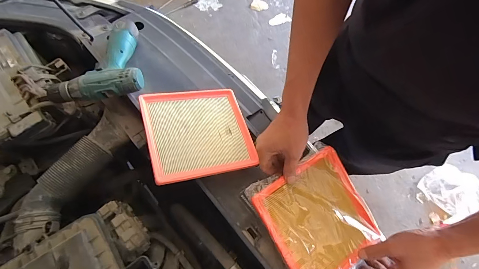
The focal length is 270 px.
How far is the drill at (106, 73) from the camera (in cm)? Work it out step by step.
Endpoints: (47, 87), (144, 86)
Physical size ≈ 20.4 cm
Apparent size = sqrt((144 - 47)^2 + (87 - 86)^2) = 97 px
Depth = focal length * physical size / apparent size = 270 * 20.4 / 97 = 56.8 cm
